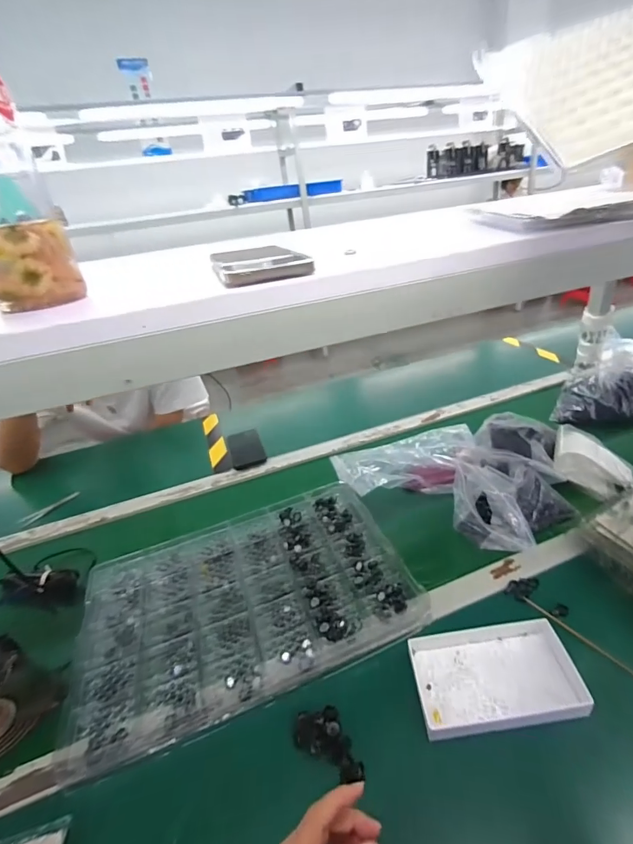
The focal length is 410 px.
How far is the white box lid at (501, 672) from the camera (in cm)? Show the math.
Endpoints: (416, 690), (575, 665)
Physical size ≈ 18.7 cm
Size in the image = √((575 - 416)² + (690 - 665)²) = 161 px
Depth = focal length · physical size / size in the image = 410 · 18.7 / 161 = 47.6 cm
